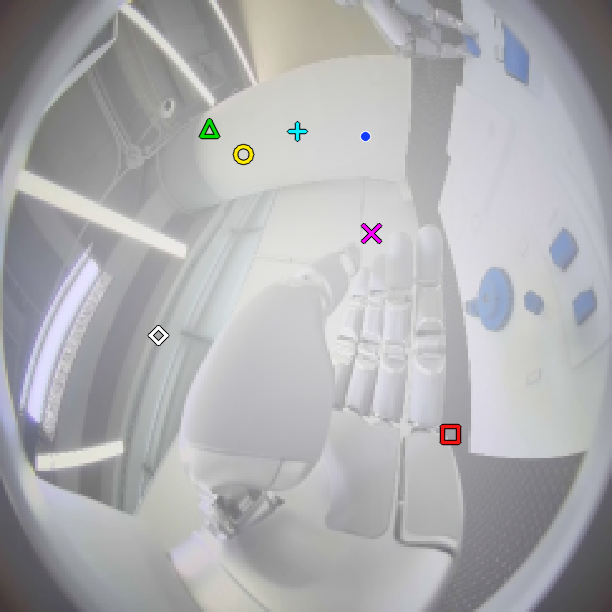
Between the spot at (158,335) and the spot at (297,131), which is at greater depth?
spot at (158,335)
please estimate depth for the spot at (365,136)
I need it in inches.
35.4
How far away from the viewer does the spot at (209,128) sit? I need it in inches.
37.1
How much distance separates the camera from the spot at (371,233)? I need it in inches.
46.9
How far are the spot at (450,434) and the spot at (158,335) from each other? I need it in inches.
80.7
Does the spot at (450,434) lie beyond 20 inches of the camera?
no
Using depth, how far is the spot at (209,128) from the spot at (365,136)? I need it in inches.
45.8
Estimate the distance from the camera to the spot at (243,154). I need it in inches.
44.2
